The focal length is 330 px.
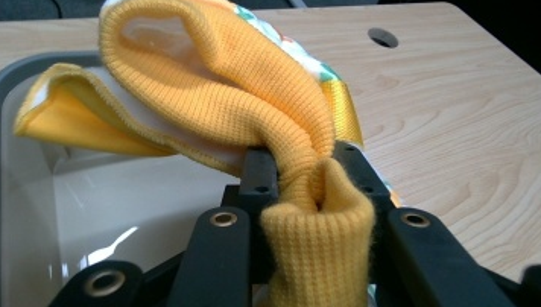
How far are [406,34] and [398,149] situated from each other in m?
0.256

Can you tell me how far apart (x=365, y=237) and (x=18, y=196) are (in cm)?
18.8

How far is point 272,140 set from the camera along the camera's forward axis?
0.320 ft

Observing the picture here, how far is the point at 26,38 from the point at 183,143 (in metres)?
0.312

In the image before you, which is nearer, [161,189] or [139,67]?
[139,67]

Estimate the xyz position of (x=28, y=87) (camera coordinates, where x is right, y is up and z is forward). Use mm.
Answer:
(-150, 41, 201)

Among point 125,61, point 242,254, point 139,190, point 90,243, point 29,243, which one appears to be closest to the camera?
point 242,254

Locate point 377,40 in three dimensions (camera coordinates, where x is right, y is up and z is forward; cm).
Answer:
(15.9, 16.8, 48.8)

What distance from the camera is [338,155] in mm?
100

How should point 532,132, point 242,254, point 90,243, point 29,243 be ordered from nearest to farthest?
point 242,254
point 29,243
point 90,243
point 532,132

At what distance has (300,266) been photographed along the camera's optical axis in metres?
0.068

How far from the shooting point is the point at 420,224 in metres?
0.072

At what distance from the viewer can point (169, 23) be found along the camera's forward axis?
9.7 centimetres

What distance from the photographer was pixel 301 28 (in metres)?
0.458

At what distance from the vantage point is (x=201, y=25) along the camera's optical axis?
0.092m

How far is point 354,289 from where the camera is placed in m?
0.069

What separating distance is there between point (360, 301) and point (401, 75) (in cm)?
43.1

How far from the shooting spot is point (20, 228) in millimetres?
168

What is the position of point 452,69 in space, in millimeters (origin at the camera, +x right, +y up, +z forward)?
(269, 125, 486)

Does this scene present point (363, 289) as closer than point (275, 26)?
Yes

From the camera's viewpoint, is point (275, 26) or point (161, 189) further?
point (275, 26)

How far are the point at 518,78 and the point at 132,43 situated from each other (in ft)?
2.007

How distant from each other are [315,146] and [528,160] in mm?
424
